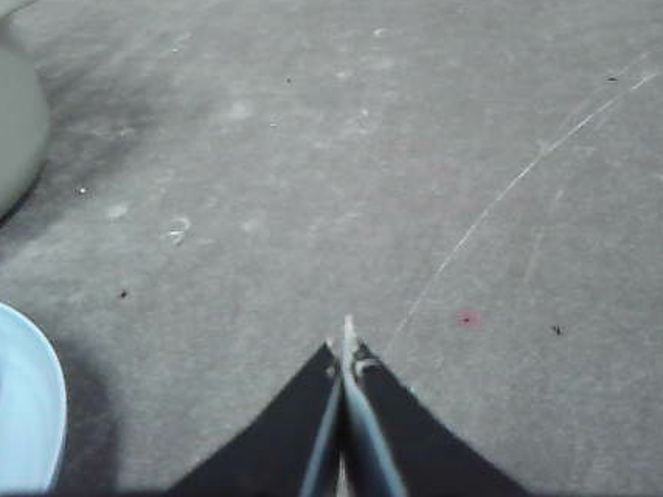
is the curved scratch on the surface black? No, it's whitish.
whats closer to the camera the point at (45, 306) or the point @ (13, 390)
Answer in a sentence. The nearer to the camera, of the point at (45, 306) and the point @ (13, 390), is the point @ (13, 390).
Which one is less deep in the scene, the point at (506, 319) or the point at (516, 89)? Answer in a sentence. Of the point at (506, 319) and the point at (516, 89), the one in front from the camera's view is the point at (506, 319).
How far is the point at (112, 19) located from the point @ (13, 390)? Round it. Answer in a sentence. The actual distance between the point at (112, 19) and the point @ (13, 390) is close to 18 inches.
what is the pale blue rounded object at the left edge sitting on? It's on the gray, scuffed surface.
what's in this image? A scuffed gray surface with small dark specks and a pale curved scratch, the dark gripper tips at the bottom, and two rounded objects partly visible at the left edge.
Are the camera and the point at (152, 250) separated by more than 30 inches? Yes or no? No
